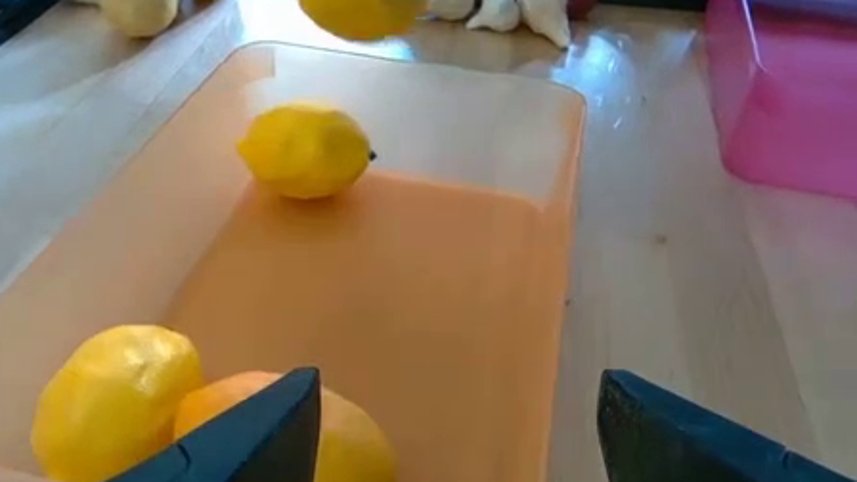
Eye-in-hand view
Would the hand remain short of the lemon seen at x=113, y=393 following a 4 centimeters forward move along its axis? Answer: yep
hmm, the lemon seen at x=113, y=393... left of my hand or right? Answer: left
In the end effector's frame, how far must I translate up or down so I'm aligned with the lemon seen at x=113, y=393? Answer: down: 4.3 centimeters
